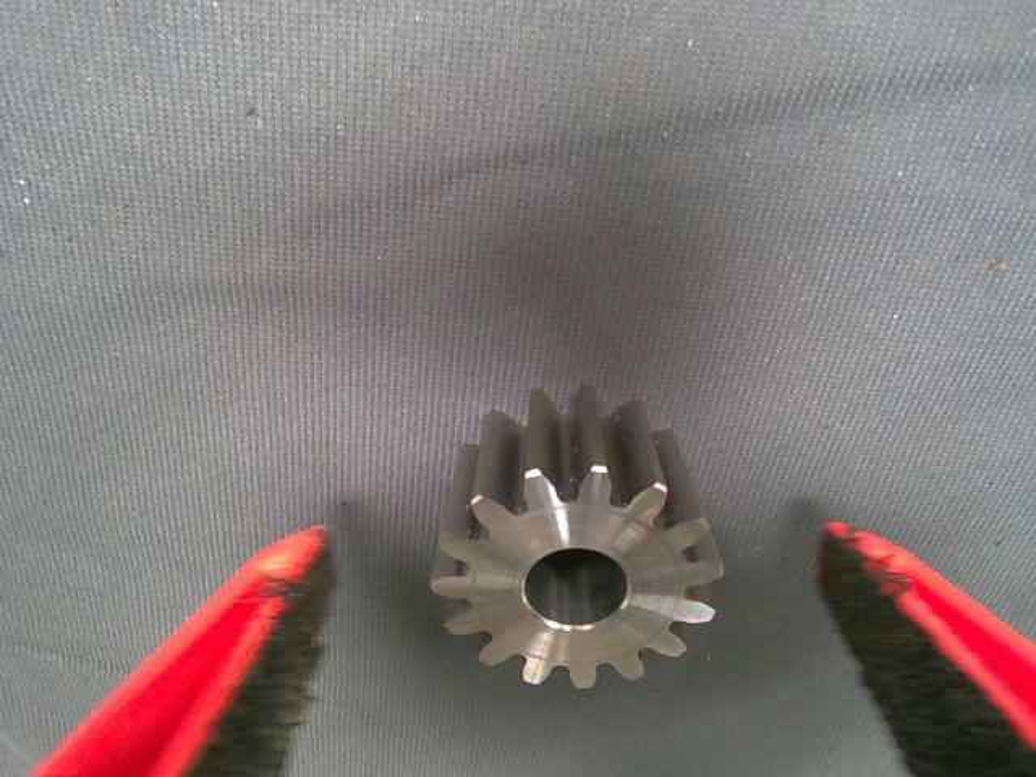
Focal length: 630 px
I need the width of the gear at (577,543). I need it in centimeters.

4.0 cm

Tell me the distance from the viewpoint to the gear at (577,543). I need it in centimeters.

8.6 cm

